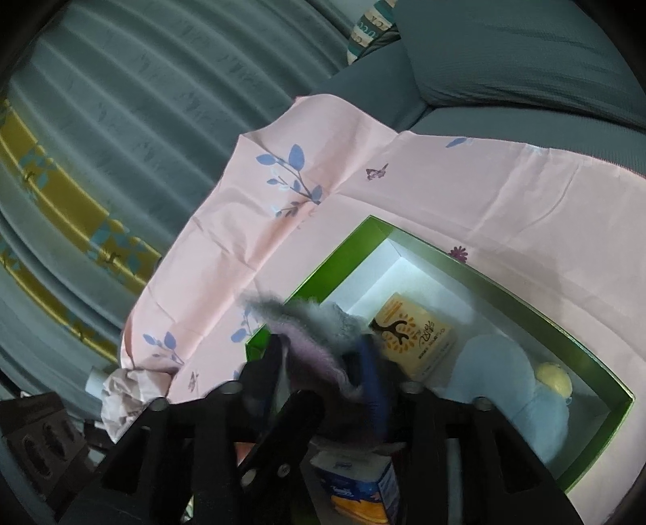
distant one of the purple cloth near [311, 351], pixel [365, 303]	pixel [365, 303]
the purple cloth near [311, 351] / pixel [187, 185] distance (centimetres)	98.6
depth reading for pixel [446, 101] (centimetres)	42.8
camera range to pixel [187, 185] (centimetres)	83.9
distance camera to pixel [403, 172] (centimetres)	38.7
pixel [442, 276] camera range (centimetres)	19.7
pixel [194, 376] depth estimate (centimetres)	48.0
